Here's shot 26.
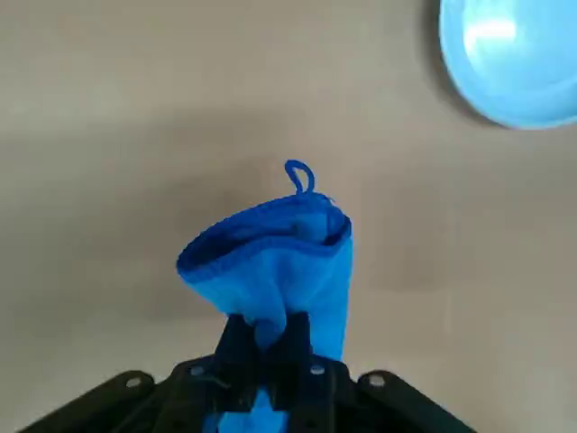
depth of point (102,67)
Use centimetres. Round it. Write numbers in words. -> Thirty-two centimetres
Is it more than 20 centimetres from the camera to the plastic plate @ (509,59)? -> Yep
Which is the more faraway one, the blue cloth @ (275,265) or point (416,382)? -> Point (416,382)
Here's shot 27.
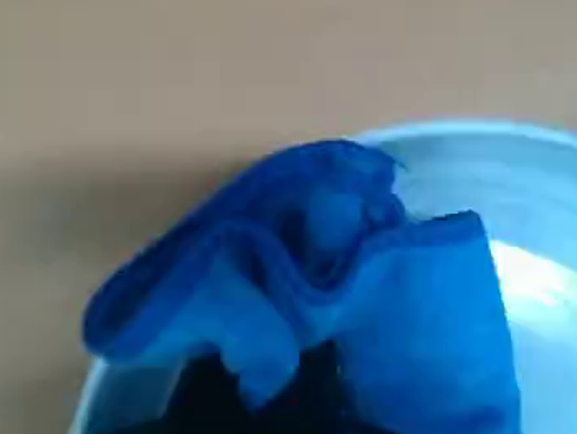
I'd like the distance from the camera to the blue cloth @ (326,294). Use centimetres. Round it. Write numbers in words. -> Thirteen centimetres
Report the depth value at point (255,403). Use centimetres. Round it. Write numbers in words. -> Twelve centimetres
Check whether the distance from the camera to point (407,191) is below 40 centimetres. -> Yep
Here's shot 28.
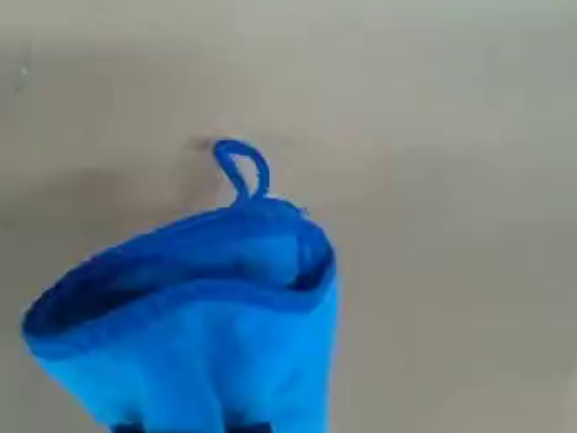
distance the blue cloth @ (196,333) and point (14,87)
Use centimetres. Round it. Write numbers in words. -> Eighteen centimetres
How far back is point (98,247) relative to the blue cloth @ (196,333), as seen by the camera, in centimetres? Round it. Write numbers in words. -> Sixteen centimetres
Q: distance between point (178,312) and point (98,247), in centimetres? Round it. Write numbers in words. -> Seventeen centimetres
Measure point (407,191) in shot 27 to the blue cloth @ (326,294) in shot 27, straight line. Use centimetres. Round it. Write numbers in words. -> Five centimetres
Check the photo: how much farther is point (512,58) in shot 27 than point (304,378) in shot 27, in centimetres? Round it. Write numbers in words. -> Five centimetres
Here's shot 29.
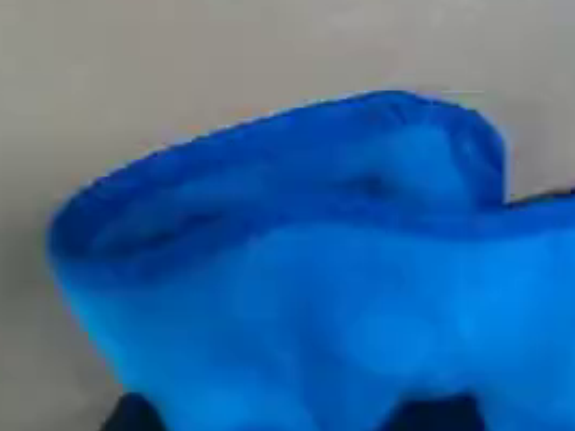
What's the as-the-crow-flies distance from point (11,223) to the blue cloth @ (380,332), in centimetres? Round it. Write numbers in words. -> Eight centimetres
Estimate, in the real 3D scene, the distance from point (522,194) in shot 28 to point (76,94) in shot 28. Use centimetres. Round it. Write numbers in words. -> Twenty centimetres
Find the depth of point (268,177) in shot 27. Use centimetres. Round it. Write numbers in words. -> Fourteen centimetres
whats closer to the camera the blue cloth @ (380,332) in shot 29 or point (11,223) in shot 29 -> The blue cloth @ (380,332) in shot 29
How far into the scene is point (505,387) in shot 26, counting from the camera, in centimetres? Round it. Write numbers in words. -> Forty-five centimetres
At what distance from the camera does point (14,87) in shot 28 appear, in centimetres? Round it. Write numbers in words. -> Twenty-six centimetres
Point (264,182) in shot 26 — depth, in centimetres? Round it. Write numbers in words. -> Thirty-six centimetres
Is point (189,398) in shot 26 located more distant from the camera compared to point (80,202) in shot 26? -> Nope
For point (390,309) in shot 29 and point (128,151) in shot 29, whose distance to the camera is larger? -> Point (128,151) in shot 29
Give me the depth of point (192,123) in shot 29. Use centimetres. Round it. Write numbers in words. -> Sixteen centimetres
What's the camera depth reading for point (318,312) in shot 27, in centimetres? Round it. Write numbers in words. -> Thirteen centimetres
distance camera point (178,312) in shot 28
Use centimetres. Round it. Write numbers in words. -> Thirteen centimetres
